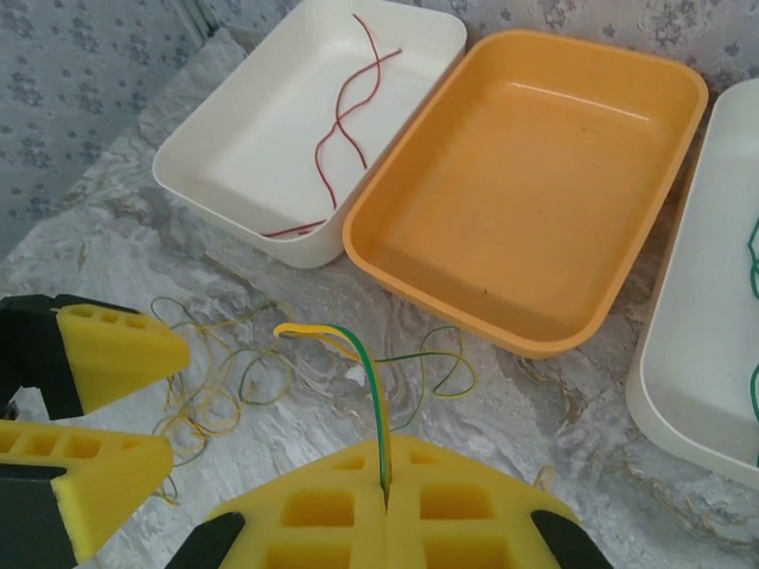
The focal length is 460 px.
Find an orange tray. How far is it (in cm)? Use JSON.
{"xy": [557, 178], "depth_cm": 50.5}
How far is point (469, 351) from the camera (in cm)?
44.3
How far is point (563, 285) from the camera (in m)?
0.449
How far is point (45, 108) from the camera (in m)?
0.657
